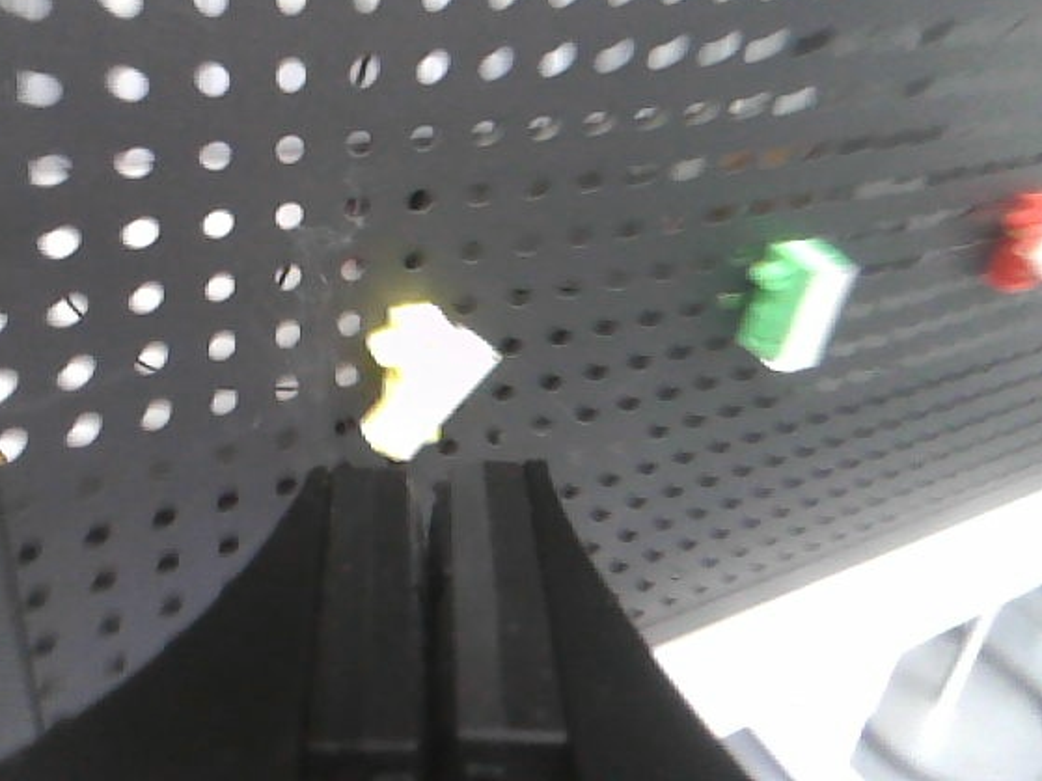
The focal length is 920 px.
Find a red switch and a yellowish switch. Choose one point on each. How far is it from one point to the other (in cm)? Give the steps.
Red switch: pixel (1016, 263), depth ≈ 34.0 cm
Yellowish switch: pixel (433, 360), depth ≈ 23.1 cm
Difference across the image ≈ 21.7 cm
Depth difference = 34.0 - 23.1 = 10.9 cm
Straight-line distance = √(difference across the image² + depth difference²) = √(21.7² + 10.9²) = 24.3 cm
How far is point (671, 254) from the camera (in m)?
0.268
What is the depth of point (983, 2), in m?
0.280
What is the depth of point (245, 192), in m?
0.202
